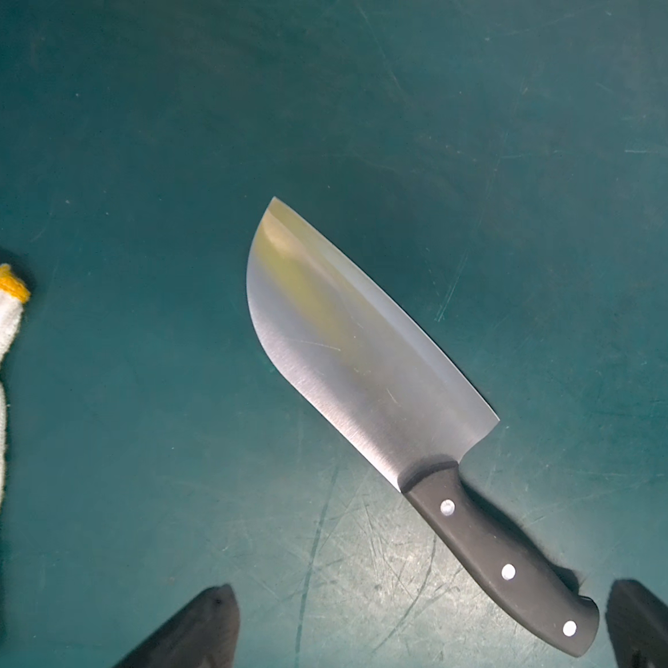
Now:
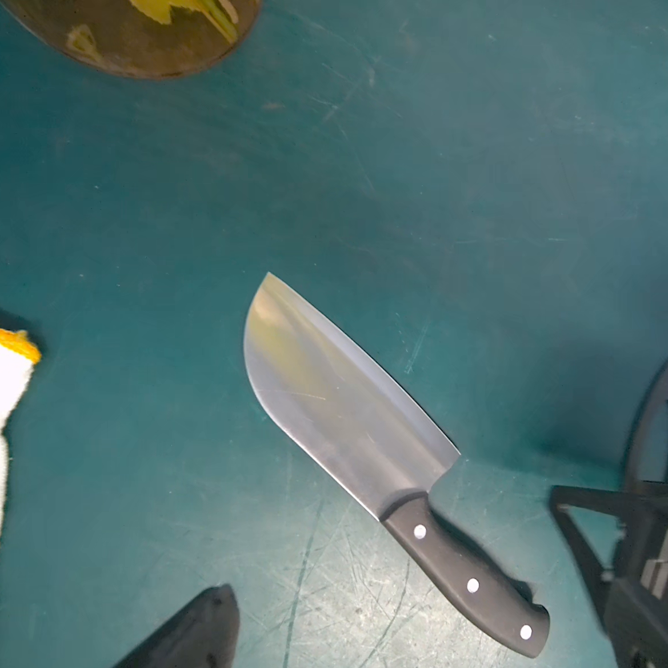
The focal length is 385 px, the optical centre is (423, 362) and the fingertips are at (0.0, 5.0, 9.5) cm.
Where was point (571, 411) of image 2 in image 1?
[641, 373]
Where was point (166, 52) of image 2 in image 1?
out of view
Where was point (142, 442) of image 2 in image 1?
[141, 392]
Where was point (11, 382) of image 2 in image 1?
[0, 321]
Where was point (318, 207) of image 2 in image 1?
[331, 114]
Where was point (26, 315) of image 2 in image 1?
[11, 248]
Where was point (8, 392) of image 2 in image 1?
out of view
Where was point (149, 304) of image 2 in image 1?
[141, 236]
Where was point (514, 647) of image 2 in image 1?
[554, 643]
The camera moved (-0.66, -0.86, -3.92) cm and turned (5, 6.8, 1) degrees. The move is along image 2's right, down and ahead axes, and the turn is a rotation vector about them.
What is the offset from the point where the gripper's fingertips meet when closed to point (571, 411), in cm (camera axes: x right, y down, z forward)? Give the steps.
In image 1: (641, 373)
Lens distortion: small
Without the rotation = (641, 373) rotated by (-5, -6.8, -1) degrees = (586, 402)
Parallax in x = 586 - 571 = 15 px
Pixels from centre = 586 - 423 = 163 px
Depth = (focal length * move right - pixels from centre * move ahead) / parallax = (385 * (-0.66) - 163 * (-3.92)) / 15 = (-254.1 - (-638.96)) / 15 = 384.86 / 15 = 25.7 cm
Right of the camera ~ 9.9 cm
Down from the camera ~ 3.1 cm
From the fingertips = (right, down, depth) - fingertips = (9.9, 3.1, 25.7) - (0.0, 5.0, 9.5) = (9.9, -1.9, 16.2) cm
Between the fingers? no
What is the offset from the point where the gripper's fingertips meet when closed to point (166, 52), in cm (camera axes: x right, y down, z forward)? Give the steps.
In image 1: out of view, so can't triangulate
Estimated depth ~ 20.0 cm
Right of the camera ~ -13.4 cm
Down from the camera ~ -15.2 cm
From the fingertips = (right, down, depth) - fingertips = (-13.4, -15.2, 20.0) - (0.0, 5.0, 9.5) = (-13.4, -20.2, 10.5) cm
Between the fingers? no
